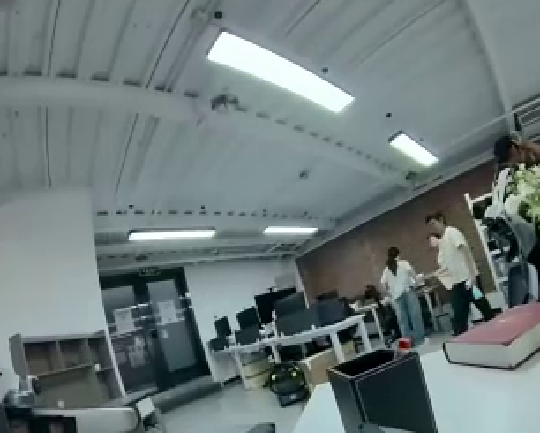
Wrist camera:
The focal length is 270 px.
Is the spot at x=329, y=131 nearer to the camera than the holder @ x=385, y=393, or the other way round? holder @ x=385, y=393
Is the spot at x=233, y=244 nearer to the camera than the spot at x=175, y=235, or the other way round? spot at x=175, y=235
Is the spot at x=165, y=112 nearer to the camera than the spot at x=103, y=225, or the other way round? spot at x=165, y=112
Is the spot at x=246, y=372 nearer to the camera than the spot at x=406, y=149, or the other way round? spot at x=406, y=149
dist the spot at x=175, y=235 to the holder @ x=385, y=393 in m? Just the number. 3.59
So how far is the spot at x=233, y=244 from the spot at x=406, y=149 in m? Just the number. 3.21
